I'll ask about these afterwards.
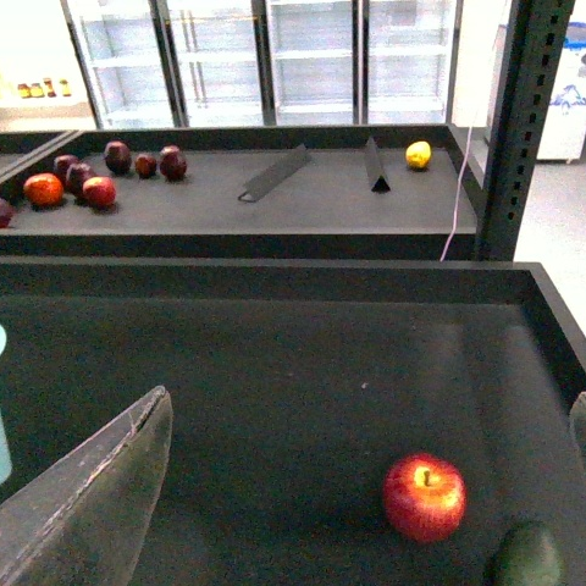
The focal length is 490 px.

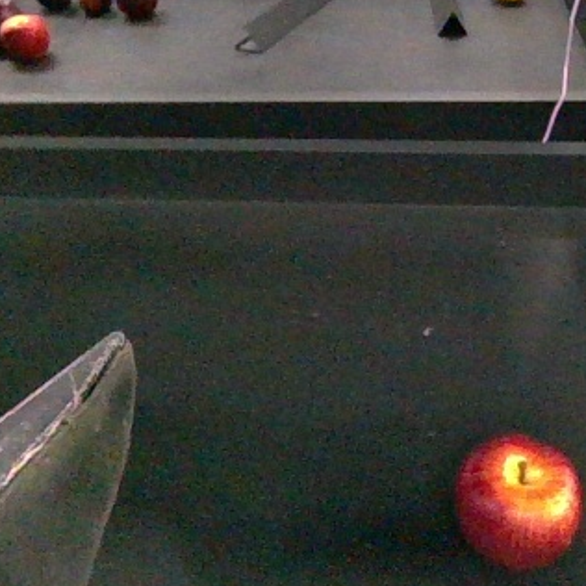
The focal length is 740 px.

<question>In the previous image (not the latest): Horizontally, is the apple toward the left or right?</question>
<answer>right</answer>
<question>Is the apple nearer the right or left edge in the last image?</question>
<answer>right</answer>
